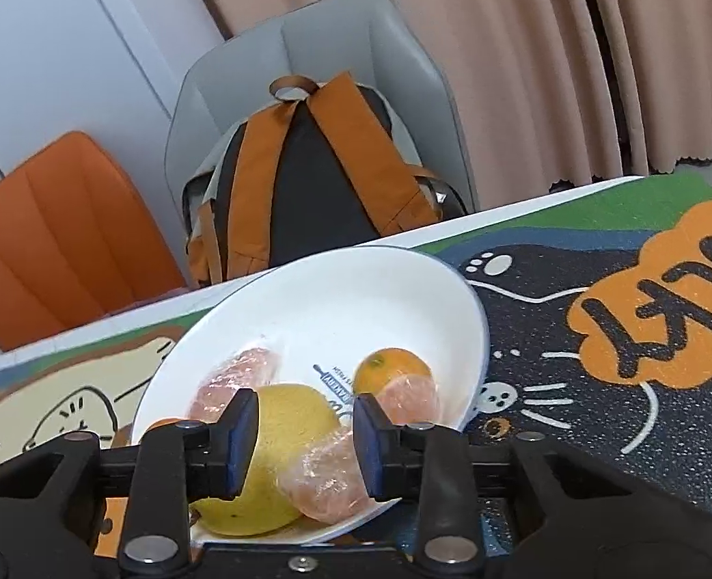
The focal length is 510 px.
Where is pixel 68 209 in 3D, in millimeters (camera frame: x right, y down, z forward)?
(-591, -166, 926)

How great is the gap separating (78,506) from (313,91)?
645 mm

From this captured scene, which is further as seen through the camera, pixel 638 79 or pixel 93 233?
pixel 638 79

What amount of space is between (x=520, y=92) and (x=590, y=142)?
27.8 centimetres

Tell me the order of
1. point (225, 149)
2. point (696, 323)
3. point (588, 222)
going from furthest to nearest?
point (225, 149), point (588, 222), point (696, 323)

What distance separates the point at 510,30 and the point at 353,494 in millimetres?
1353

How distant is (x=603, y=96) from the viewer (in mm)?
1247

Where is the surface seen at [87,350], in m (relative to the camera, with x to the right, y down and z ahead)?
(-0.264, 0.062, 0.452)

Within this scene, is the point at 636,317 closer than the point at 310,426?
No

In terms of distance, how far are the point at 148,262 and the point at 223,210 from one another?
394 mm

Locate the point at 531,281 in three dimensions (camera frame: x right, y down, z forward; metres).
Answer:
(0.107, -0.005, 0.298)

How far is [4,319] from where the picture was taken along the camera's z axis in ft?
2.96

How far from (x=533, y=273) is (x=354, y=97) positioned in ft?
1.28

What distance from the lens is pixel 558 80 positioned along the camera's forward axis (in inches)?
49.45

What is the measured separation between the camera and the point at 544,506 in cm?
6.8

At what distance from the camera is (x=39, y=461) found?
2.97 inches

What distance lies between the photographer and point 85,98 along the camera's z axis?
2.936 ft

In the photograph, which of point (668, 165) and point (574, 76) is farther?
point (668, 165)

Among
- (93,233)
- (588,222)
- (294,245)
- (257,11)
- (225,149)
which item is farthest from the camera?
(257,11)

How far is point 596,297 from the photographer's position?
26.6 cm

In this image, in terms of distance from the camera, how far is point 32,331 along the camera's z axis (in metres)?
0.94

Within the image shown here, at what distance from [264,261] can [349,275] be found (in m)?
0.31

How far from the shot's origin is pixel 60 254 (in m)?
0.96
